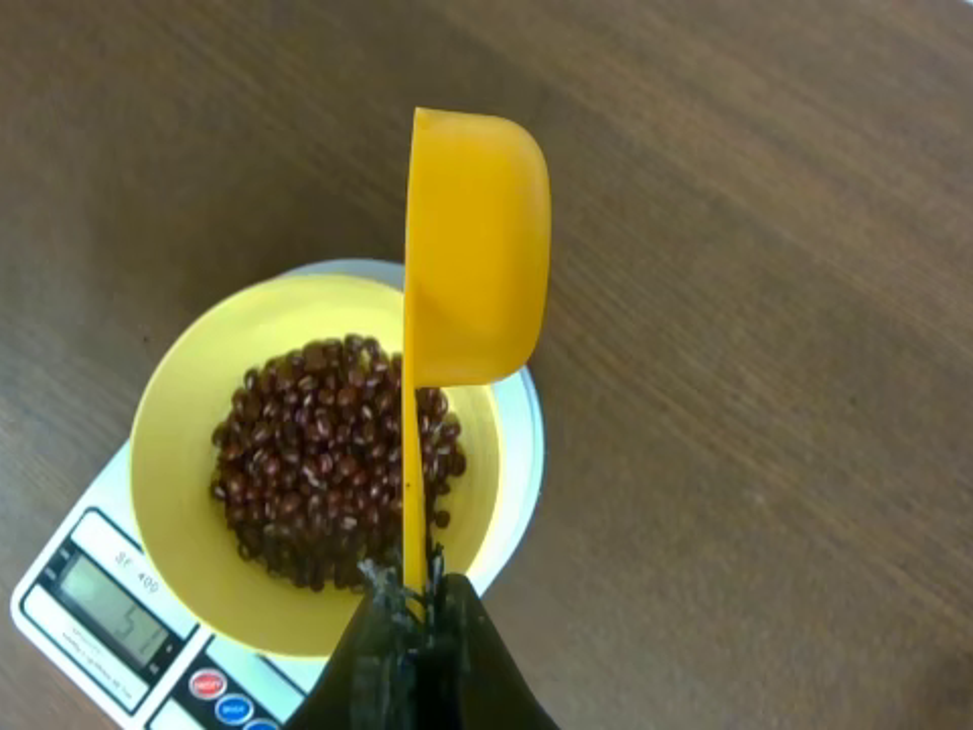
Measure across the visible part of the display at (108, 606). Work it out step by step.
Actual span: about 5.0 cm
Endpoints: (69, 567), (153, 651)
Span in pixels = sqrt((153 - 69)^2 + (651 - 567)^2) = 119 px
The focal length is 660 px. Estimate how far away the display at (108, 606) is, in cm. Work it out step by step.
Depth = focal length * actual span / span in pixels = 660 * 5.0 / 119 = 27.7 cm
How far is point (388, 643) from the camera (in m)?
0.07
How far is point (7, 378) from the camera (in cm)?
30.7
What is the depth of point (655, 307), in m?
0.29
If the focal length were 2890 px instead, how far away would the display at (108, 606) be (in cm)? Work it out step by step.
Depth = focal length * actual span / span in pixels = 2890 * 5.0 / 119 = 121.4 cm
